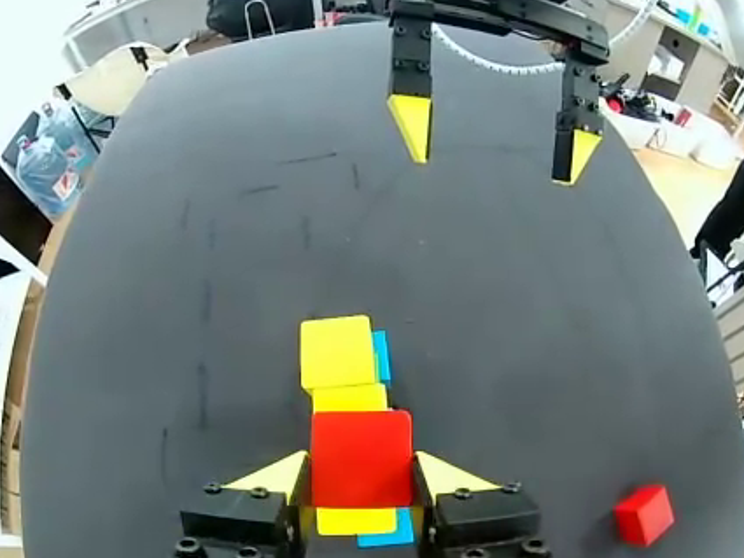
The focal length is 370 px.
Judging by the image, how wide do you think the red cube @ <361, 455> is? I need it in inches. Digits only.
1.2
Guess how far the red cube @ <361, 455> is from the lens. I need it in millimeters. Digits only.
104
